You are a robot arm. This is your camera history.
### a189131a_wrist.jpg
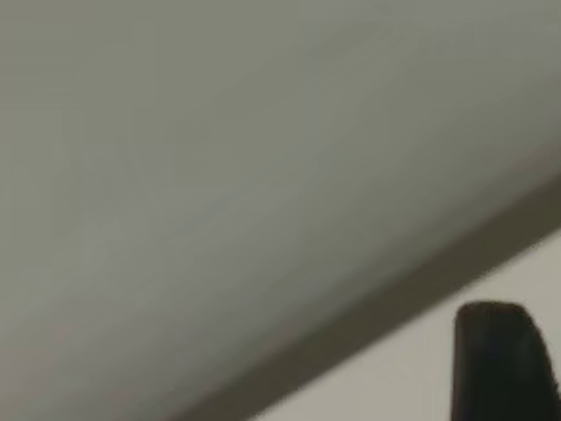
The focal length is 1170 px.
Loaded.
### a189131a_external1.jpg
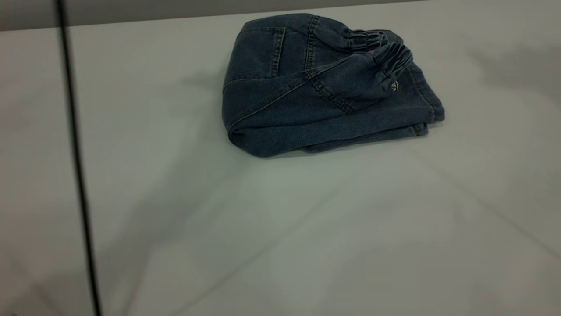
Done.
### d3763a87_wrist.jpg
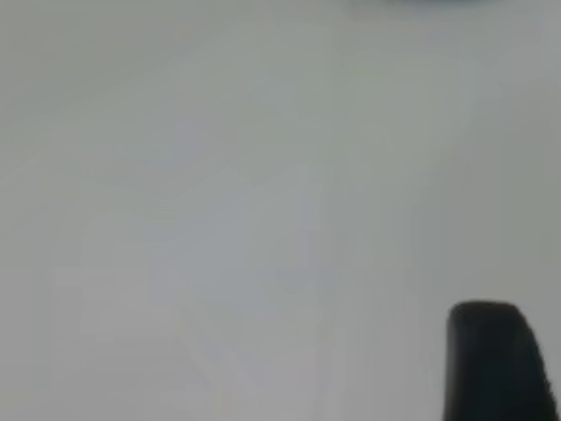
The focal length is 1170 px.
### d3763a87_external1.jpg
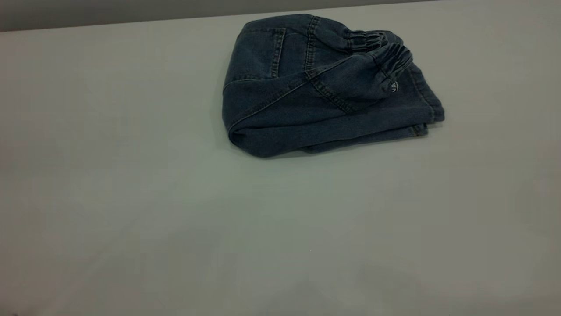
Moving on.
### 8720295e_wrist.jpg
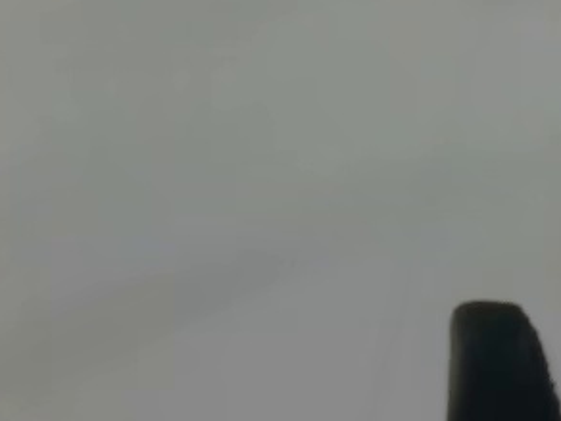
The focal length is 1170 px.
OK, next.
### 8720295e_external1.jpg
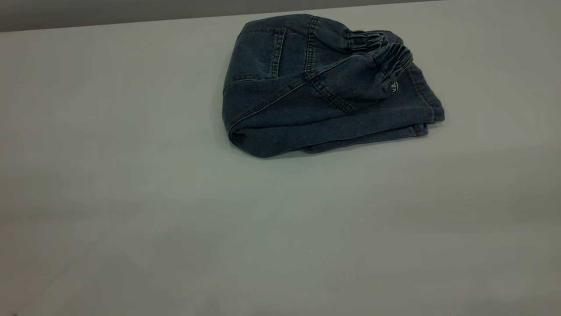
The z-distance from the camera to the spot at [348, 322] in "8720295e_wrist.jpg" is forty-four centimetres.
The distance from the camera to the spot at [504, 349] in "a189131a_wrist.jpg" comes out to eleven centimetres.
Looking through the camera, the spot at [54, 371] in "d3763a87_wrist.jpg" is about fifty-two centimetres away.
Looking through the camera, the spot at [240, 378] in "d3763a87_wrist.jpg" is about fifty-two centimetres away.
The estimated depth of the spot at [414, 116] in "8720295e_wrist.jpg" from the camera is forty-seven centimetres.
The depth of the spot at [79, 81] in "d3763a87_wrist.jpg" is fifty-five centimetres.
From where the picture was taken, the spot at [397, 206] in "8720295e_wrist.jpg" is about forty-six centimetres away.
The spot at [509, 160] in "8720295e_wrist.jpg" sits forty-seven centimetres from the camera.
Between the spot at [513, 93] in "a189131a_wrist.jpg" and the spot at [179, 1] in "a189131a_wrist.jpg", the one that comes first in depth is the spot at [179, 1] in "a189131a_wrist.jpg".
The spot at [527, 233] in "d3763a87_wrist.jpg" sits fifty-four centimetres from the camera.
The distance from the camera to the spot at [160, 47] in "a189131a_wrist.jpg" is forty-eight centimetres.
